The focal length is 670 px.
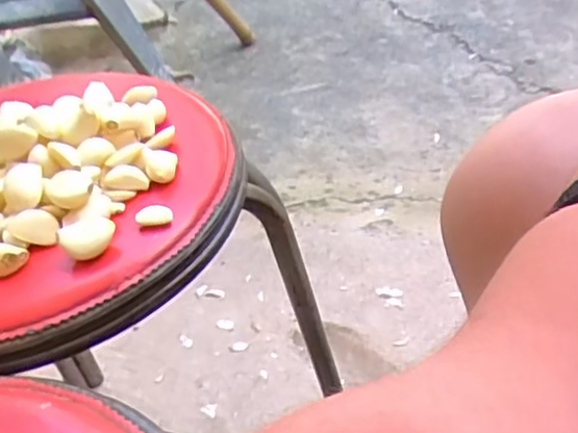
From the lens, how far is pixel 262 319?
2.976ft

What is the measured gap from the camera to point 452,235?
380mm

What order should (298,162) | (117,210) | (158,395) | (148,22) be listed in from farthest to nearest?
1. (148,22)
2. (298,162)
3. (158,395)
4. (117,210)

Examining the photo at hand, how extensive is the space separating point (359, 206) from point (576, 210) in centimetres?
88.6

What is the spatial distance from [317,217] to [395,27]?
0.682 meters

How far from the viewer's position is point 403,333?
86.1 cm

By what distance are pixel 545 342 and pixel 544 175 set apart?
17.1 cm

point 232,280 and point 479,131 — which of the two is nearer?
point 232,280

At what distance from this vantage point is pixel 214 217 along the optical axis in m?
0.420

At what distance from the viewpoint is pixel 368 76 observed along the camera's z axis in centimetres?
143.2

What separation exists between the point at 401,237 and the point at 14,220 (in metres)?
0.690

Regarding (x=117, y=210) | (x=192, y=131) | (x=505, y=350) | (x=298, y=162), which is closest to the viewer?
(x=505, y=350)

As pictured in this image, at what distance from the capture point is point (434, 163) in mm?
1175

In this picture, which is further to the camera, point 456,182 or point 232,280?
point 232,280

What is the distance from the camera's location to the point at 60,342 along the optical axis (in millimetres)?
370

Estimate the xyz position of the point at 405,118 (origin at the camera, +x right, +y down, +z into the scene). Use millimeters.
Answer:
(230, -194, 1309)

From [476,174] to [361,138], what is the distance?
3.051ft

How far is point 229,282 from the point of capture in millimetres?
966

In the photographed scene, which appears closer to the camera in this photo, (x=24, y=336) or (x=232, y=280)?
(x=24, y=336)

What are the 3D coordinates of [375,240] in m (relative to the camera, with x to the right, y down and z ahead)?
(0.130, 0.037, 0.999)

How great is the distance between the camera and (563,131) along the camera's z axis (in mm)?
312

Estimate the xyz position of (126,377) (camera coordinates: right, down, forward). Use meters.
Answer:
(-0.205, 0.203, 0.856)

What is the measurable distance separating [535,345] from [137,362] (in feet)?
2.511
